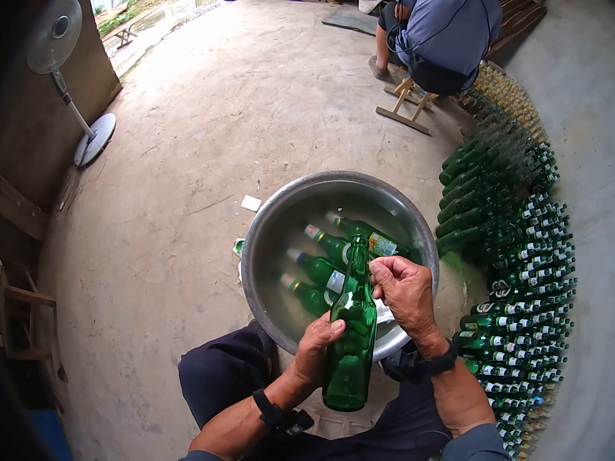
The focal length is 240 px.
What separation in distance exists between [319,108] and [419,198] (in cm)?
64.2

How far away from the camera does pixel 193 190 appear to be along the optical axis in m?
0.87

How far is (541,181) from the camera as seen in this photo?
3.059 ft

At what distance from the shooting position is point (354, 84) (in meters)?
1.14

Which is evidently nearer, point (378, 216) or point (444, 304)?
point (378, 216)

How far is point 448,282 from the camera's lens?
0.83 m

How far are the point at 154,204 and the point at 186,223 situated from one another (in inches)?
7.60

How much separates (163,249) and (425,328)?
89.8 centimetres

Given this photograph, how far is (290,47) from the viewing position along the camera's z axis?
1.24 metres

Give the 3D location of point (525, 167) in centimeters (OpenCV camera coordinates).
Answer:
(119.9, -36.3, 85.9)

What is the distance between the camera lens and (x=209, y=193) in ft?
2.88

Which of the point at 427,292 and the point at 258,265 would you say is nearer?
the point at 427,292

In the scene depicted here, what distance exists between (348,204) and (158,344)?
2.757ft

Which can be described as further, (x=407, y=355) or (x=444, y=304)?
(x=444, y=304)

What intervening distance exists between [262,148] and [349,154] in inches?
14.74

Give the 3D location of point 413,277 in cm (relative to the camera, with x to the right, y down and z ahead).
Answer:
(13.7, 6.2, 28.3)

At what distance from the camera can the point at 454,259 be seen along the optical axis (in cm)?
85.3

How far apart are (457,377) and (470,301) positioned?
762mm

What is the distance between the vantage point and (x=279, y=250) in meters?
0.58

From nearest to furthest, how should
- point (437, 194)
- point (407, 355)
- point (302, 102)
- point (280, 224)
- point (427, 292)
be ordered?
point (427, 292) → point (407, 355) → point (280, 224) → point (437, 194) → point (302, 102)

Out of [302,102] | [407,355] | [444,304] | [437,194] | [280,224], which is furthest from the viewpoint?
[302,102]

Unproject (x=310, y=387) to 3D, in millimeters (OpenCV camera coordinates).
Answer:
(-3, 227, 288)

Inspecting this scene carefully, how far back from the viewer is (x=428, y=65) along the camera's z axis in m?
0.68
